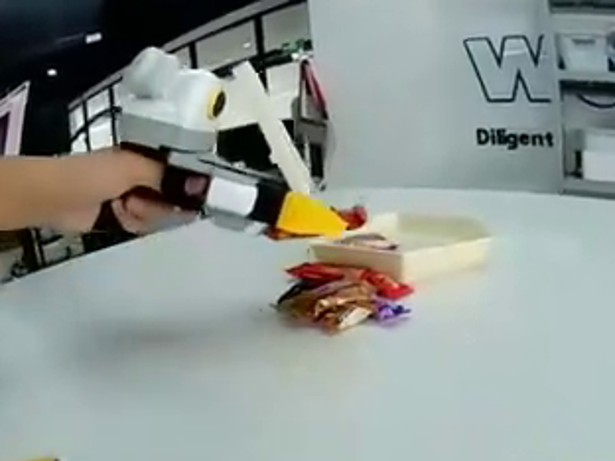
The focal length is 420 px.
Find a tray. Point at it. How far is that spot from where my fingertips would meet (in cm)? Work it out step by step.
Where the fingertips would meet: pixel (335, 455), depth ≈ 12.8 cm
Tray: pixel (424, 261), depth ≈ 37.6 cm
Ahead = object depth − fingertip depth = 37.6 − 12.8 = 24.8 cm
Right of the fingertips ≈ 10.4 cm
Down from the fingertips ≈ -7.8 cm
Total distance = √(ahead² + right² + down²) = √(24.8² + 10.4² + (-7.8)²) = 28.0 cm
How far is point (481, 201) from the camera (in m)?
0.841
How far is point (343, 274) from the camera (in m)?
0.385
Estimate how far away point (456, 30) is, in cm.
222.3
